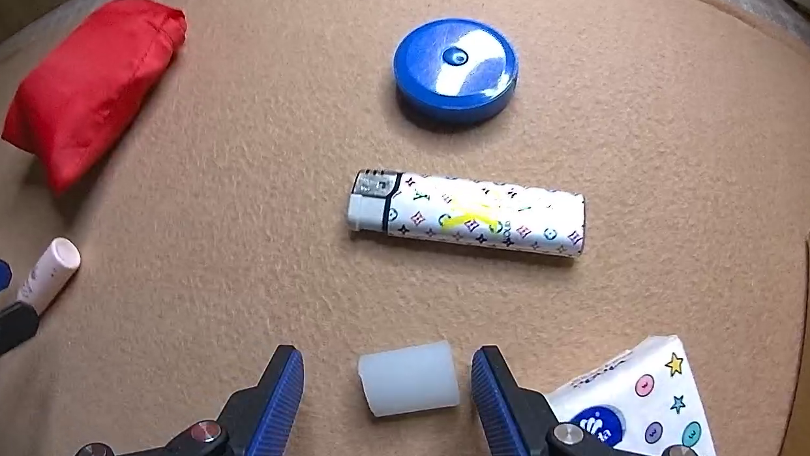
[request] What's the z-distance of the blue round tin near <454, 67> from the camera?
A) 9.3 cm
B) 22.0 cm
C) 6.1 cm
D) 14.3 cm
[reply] D
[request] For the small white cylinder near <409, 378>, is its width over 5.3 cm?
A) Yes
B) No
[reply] B
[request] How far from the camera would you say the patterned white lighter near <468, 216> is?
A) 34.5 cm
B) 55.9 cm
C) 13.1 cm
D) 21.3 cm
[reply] C
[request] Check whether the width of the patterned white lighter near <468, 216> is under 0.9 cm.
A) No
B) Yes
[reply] A
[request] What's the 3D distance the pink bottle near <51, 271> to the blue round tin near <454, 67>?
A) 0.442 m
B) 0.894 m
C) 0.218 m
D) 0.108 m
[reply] C
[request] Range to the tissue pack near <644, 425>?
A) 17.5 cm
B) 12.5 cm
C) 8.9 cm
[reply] C
